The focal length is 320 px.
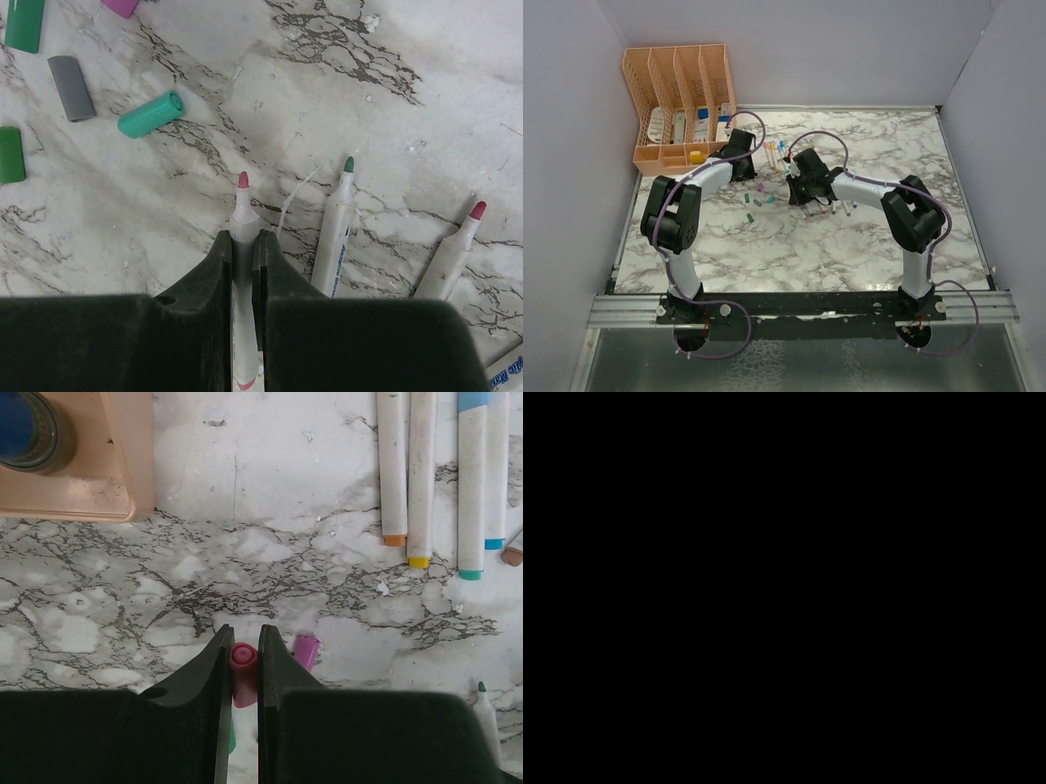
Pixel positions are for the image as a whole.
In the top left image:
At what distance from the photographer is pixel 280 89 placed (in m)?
0.143

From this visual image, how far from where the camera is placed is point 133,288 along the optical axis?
0.190 m

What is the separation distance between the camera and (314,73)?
138 mm

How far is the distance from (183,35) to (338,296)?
149mm

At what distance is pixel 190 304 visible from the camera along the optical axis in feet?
0.229

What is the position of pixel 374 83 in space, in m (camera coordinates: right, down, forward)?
(0.047, -0.048, 0.134)

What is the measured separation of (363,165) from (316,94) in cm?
3.7

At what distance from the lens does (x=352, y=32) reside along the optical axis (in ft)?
0.429

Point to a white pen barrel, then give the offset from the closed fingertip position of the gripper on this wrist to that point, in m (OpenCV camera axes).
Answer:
(241, 208), offset (-0.002, -0.014, -0.016)

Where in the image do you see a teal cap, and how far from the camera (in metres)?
[152, 114], 0.149 metres

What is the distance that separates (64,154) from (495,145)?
0.210m

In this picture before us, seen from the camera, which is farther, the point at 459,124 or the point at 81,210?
the point at 81,210

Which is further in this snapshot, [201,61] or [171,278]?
[171,278]

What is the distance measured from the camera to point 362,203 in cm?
14.8

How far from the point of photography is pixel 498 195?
0.441 feet

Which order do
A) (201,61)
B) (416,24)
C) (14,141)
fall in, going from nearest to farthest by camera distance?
(416,24) → (201,61) → (14,141)

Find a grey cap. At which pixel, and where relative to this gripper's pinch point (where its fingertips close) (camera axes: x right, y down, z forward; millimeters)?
(71, 88), offset (-87, -72, 7)

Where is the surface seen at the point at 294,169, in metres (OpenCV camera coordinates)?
(0.015, -0.013, 0.151)

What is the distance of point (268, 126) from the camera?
0.148 m

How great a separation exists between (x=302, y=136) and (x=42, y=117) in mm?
141
